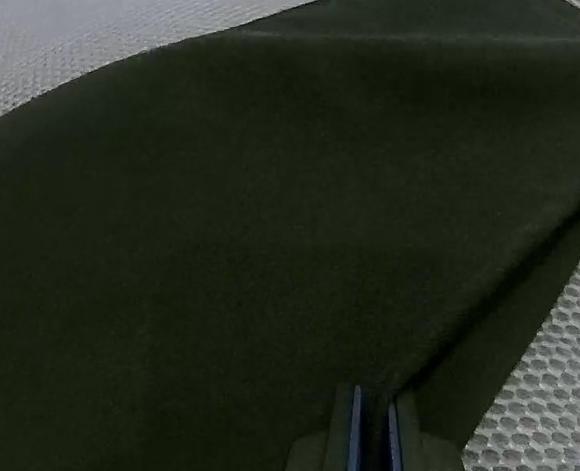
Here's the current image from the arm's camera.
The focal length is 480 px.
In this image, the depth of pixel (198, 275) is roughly 5.7 in.
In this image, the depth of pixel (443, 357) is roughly 5.3 in.
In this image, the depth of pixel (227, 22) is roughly 9.7 in.
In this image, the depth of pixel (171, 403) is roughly 4.9 in.
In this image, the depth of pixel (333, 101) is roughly 7.4 in.
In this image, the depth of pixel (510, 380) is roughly 5.0 in.
